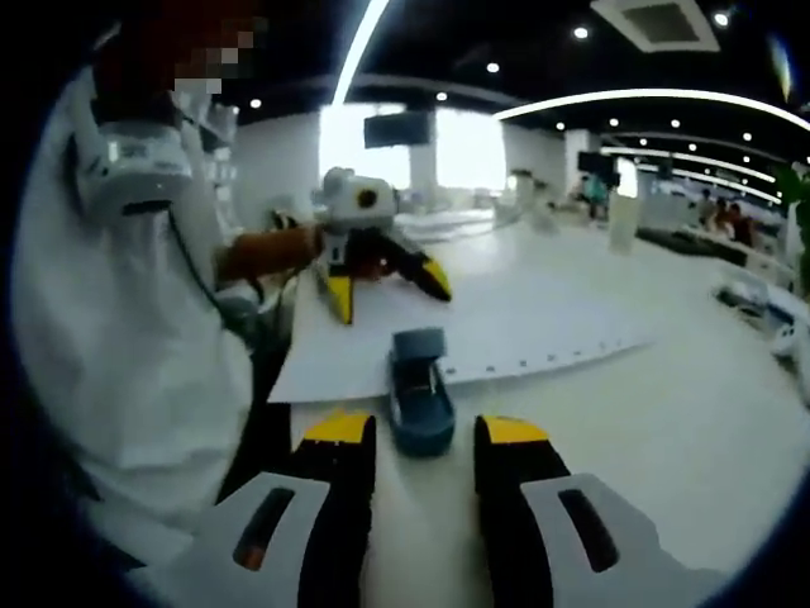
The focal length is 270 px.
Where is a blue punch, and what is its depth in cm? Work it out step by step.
Position in the image: (420, 395)
Endpoints: (390, 394), (447, 391)
Apparent size = √((447 − 390)² + (394 − 391)²) = 57 px
Real size ≈ 2.7 cm
Depth = focal length × real size ÷ apparent size = 270 × 2.7 ÷ 57 = 12.8 cm
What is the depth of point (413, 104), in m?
3.994
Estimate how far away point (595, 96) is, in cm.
275.0
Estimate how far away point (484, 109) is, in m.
4.367
